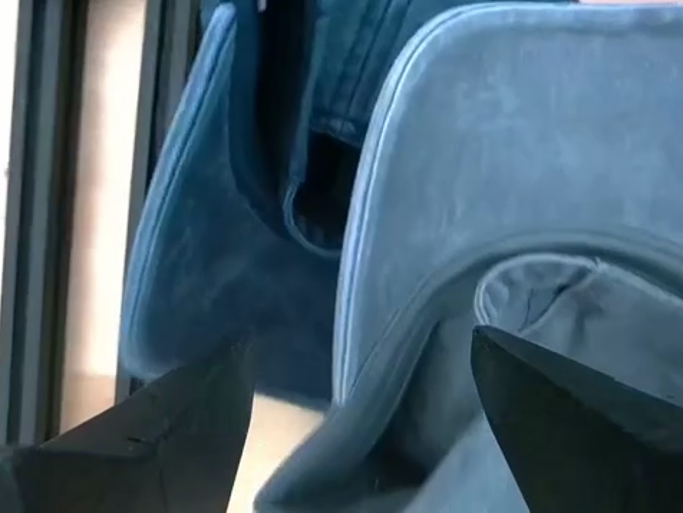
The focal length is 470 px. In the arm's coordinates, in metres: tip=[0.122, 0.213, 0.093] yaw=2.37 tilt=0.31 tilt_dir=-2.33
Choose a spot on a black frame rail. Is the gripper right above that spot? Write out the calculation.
Black frame rail: pixel (48, 188)
Spot straight below the gripper: (338, 290)
Offset right in the image ≈ -0.137 m
Offset up in the image ≈ 0.049 m
Image right, in the arm's axes = (cos(yaw), sin(yaw)) = (cos(2.37), sin(2.37)) = (-0.717, 0.697)
Image up, in the arm's axes = (-sin(yaw), cos(yaw)) = (-0.697, -0.717)
Move = offset right × image right + offset up × image up = -0.137 × (-0.717, 0.697) + 0.049 × (-0.697, -0.717) = (0.064, -0.131) m
Goal = tip + move = (0.122, 0.213) + (0.064, -0.131) = (0.186, 0.082) m
Distance to move = √(0.064² + (-0.131)²) = 0.146 m
Lined up (within 0.02 m)? 0.146 ≥ 0.02, so no
